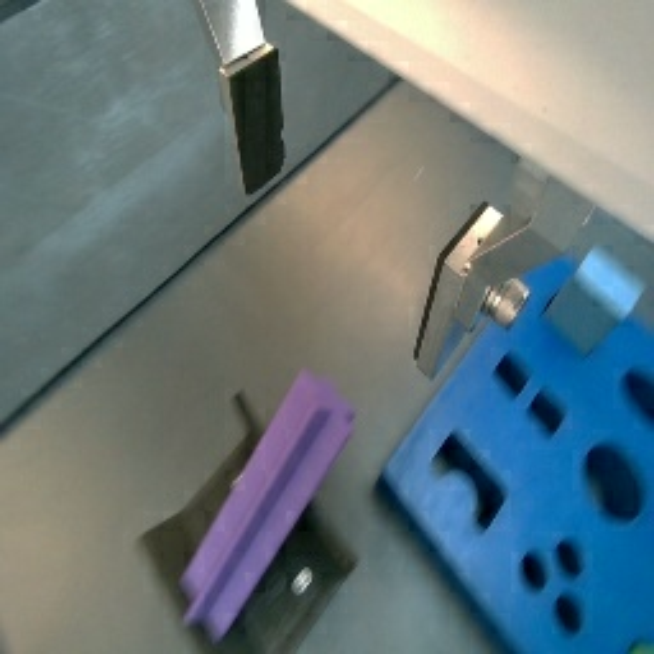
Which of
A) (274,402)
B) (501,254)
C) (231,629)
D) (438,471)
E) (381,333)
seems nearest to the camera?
(501,254)

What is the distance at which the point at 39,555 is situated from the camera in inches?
12.51

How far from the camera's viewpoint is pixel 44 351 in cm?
35.8

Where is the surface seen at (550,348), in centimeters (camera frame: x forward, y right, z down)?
(32.8, 19.1, 1.4)

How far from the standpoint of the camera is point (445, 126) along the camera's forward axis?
487 mm

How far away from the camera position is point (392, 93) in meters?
0.506

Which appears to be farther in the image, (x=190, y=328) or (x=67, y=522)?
(x=190, y=328)

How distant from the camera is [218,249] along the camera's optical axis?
0.421 meters

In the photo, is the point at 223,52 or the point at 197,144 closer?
the point at 223,52

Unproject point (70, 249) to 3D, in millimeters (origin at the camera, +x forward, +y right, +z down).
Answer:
(359, -227, -53)

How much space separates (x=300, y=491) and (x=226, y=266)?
224 millimetres

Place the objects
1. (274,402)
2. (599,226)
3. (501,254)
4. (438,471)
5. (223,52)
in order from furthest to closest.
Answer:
(599,226)
(274,402)
(438,471)
(223,52)
(501,254)

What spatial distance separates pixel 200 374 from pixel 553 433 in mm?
306

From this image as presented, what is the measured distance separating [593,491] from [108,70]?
1.663 feet

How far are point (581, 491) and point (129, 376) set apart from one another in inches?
15.05

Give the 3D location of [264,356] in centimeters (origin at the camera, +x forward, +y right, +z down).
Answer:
(37.9, -5.2, 2.1)

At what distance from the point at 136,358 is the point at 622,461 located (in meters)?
0.416

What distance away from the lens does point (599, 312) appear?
296mm

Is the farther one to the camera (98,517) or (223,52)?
(98,517)

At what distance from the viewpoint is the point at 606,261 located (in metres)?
0.298

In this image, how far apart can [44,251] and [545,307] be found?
44.1cm

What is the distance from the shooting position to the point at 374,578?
0.313 metres

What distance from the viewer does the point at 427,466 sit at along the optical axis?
0.965 feet
